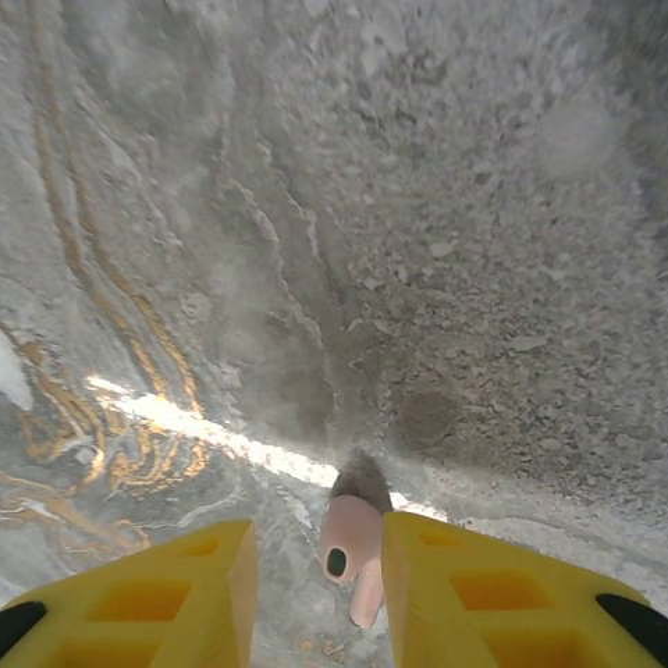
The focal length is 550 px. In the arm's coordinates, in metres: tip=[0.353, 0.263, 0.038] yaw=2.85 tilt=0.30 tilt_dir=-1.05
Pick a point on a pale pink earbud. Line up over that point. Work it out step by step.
Pale pink earbud: pixel (352, 554)
Spot straight below the gripper: (335, 492)
Error right in the image ≈ 0.005 m
Error up in the image ≈ -0.008 m
Image right, in the arm's axes = (cos(yaw), sin(yaw)) = (cos(2.85), sin(2.85)) = (-0.958, 0.287)
Image up, in the arm's axes = (-sin(yaw), cos(yaw)) = (-0.287, -0.958)
Move = error right · image right + error up · image up = 0.005 · (-0.958, 0.287) + (-0.008) · (-0.287, -0.958) = (-0.002, 0.009) m
New position = tip + move = (0.353, 0.263) + (-0.002, 0.009) = (0.351, 0.272) m
Distance to move = √((-0.002)² + 0.009²) = 0.009 m
Already lined up (within 0.02 m)? 0.009 < 0.02, so yes
